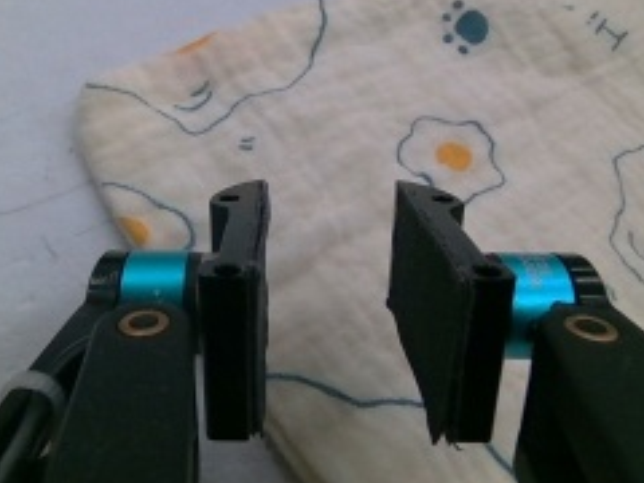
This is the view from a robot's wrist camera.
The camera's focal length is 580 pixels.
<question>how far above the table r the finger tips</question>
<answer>I'd estimate 1.7 cm.</answer>
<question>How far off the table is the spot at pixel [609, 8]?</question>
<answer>It's 0.0 cm up.</answer>
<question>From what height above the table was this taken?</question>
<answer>The camera is at 11.4 cm.</answer>
